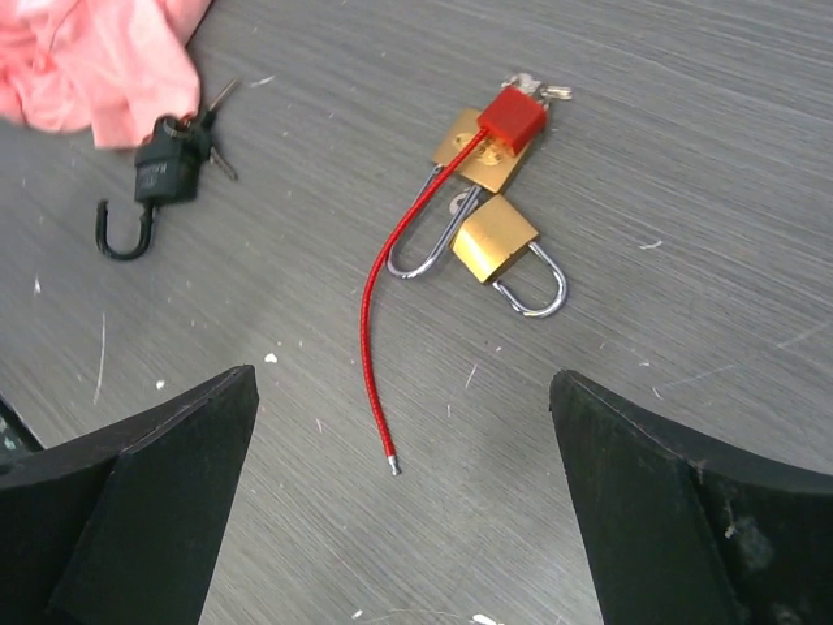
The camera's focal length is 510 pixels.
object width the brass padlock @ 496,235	39 millimeters
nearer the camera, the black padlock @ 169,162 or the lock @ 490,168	The lock
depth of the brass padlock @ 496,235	325 millimeters
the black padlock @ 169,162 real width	55 millimeters
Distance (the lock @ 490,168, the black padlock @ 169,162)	267 millimeters
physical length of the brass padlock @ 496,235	82 millimeters
